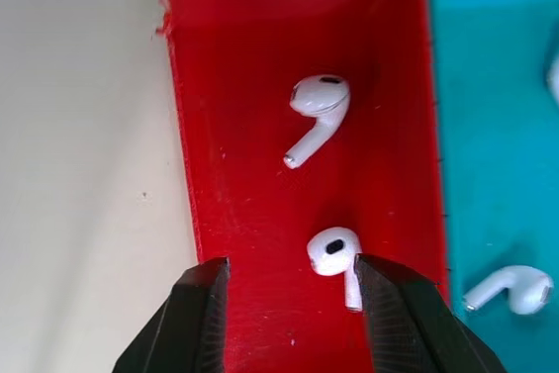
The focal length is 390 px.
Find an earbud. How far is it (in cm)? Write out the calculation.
Location: (320, 98)
Edges: (314, 153), (322, 75)
Size in pixels = √((322 − 314)² + (153 − 75)²) = 78 px
Real size ≈ 2.8 cm
Depth = focal length × real size ÷ size in pixels = 390 × 2.8 ÷ 78 = 14.0 cm
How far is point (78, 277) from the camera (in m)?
0.171
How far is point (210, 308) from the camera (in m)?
0.072
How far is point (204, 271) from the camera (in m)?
0.087
